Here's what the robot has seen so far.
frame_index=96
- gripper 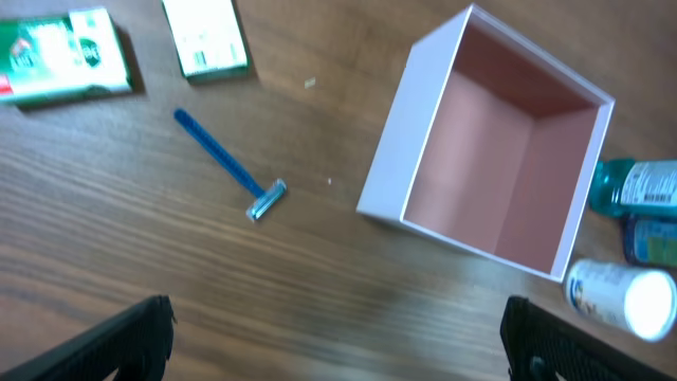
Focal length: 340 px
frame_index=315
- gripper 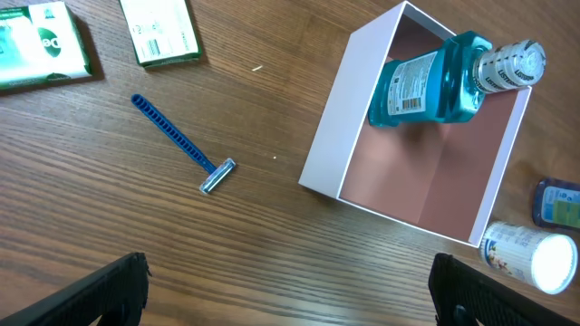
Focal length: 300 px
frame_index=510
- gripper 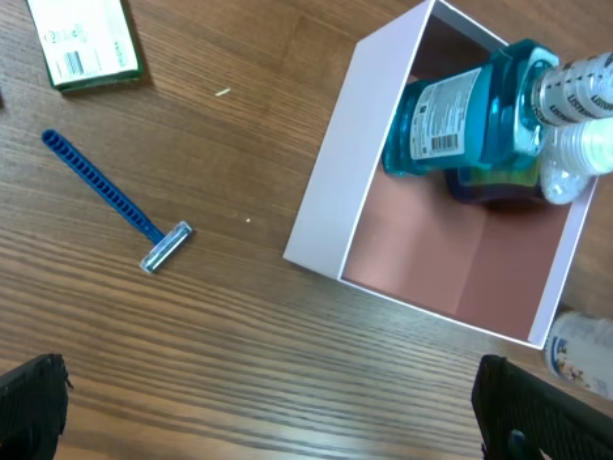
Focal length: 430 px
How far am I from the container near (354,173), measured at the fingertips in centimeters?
20
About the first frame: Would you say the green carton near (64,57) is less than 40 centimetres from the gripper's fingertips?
yep
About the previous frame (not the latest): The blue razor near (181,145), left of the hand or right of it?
left
